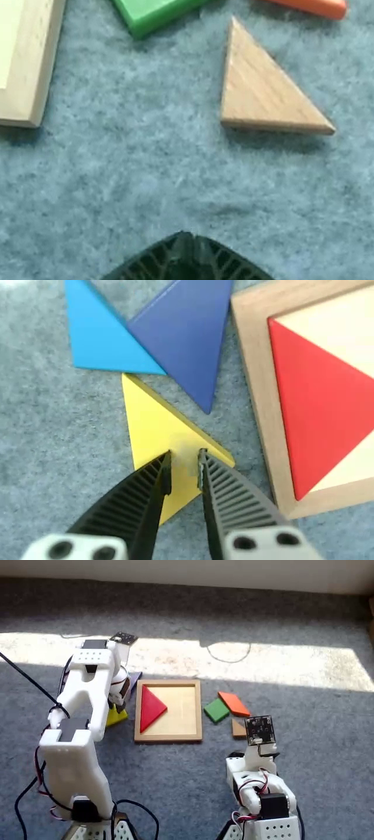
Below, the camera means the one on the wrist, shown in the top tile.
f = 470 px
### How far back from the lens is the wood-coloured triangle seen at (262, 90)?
14.3 cm

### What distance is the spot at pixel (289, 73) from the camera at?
15.4 cm

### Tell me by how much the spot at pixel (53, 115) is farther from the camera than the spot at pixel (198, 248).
3.6 cm

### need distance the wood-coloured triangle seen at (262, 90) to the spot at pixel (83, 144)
6.0 cm

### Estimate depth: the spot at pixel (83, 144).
15.4 cm

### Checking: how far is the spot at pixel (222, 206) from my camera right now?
14.5 cm

